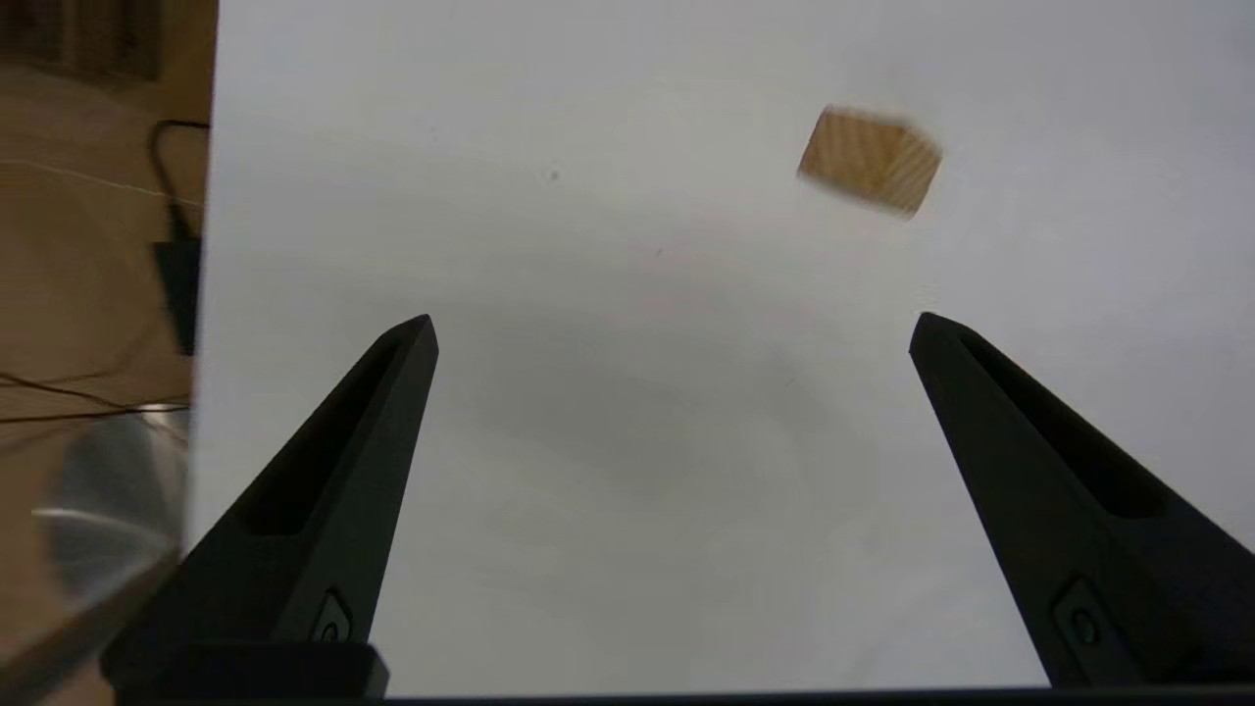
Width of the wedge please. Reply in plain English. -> A grasp on the wedge requires a jaw opening of about 3.1 cm.
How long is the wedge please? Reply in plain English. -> From one end to the other, the wedge is roughly 4.9 cm.
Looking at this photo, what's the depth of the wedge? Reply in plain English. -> The distance between the lens and the wedge is 23.4 cm.
